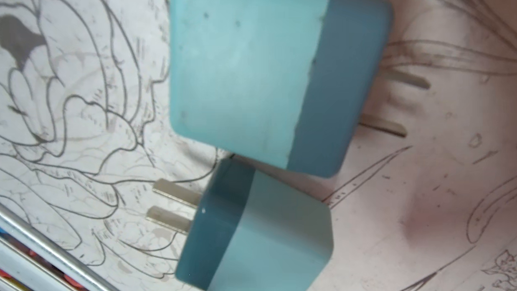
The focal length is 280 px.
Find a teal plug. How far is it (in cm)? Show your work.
Position in the image: (280, 37)
Endpoints: (171, 40), (369, 88)
Span in the image = sqrt((369 - 171)^2 + (88 - 40)^2) = 204 px
Actual span: about 4.4 cm
Distance = focal length * actual span / span in the image = 280 * 4.4 / 204 = 6.0 cm
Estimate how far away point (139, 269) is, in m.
0.14
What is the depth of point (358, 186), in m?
0.10
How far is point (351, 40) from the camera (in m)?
0.06
